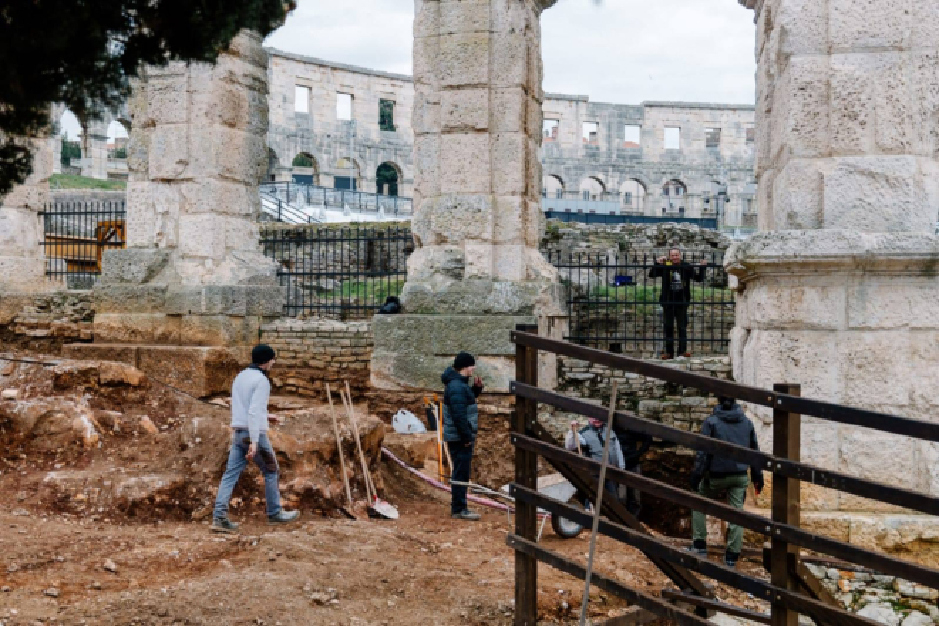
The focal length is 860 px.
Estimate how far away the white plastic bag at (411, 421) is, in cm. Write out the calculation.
Edge pixels: (391, 424), (424, 425)
True size ≈ 33.2 cm
Apparent size = √((424 - 391)² + (425 - 424)²) = 33 px
Depth = focal length × true size / apparent size = 860 × 33.2 / 33 = 865.2 cm
